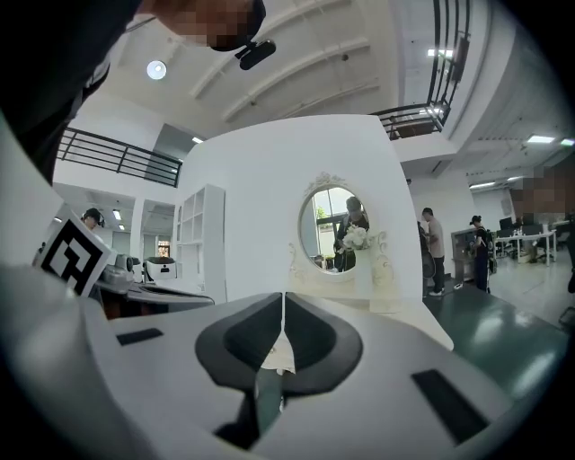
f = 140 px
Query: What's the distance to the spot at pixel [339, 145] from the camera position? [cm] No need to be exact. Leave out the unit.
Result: 83
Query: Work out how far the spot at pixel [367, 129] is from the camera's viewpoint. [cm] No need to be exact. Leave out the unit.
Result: 73
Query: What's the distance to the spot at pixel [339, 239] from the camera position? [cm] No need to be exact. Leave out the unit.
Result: 80
